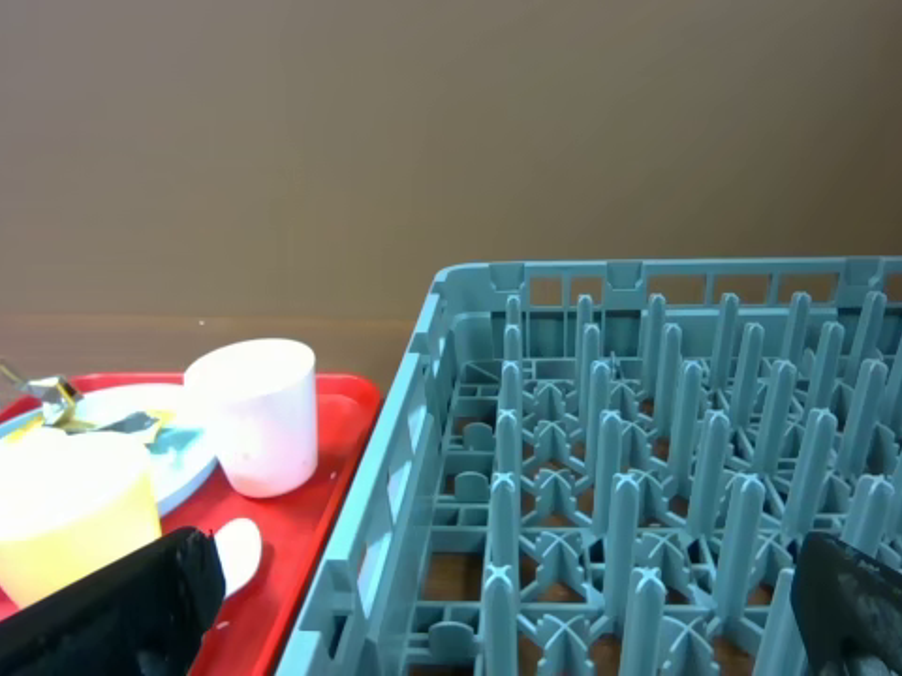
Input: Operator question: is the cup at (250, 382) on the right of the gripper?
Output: no
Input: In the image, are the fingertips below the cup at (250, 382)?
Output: yes
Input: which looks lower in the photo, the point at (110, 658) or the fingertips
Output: the point at (110, 658)
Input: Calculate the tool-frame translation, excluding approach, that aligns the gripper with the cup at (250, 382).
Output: 0.155 meters left, 0.108 meters down
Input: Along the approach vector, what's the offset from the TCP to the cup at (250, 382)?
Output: 0.252 meters
